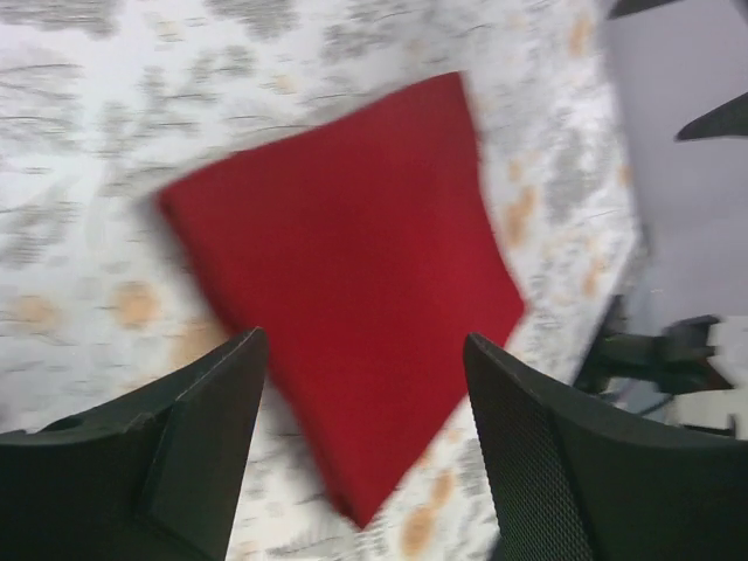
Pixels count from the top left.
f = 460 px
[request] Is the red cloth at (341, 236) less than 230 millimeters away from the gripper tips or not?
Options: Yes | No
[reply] Yes
